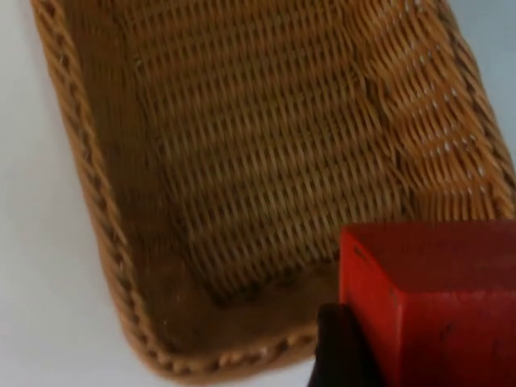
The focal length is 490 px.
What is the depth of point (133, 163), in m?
0.256
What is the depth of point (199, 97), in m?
0.290
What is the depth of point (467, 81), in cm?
24.2
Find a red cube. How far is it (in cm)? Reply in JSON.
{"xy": [429, 289], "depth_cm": 8.4}
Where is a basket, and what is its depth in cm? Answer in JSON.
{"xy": [239, 129], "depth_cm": 28.7}
